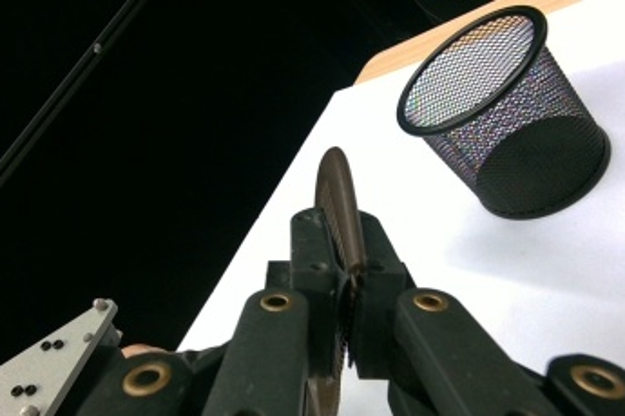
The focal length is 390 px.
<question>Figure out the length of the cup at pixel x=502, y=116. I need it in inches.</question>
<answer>5.0 in.</answer>
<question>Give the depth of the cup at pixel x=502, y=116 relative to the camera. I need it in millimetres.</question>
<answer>200 mm.</answer>
